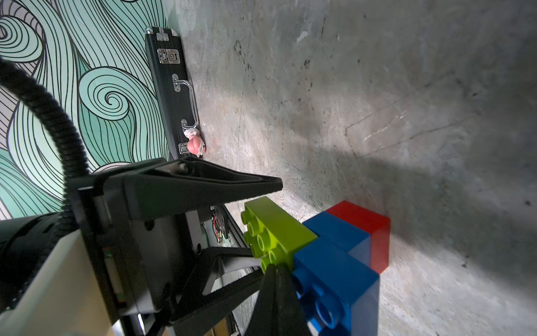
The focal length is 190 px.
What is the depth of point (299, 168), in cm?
15.9
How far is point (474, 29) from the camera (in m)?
0.067
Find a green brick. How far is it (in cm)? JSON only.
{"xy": [277, 235], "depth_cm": 9.7}
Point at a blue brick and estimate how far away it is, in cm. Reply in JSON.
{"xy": [336, 282], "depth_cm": 7.2}
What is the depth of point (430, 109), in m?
0.082
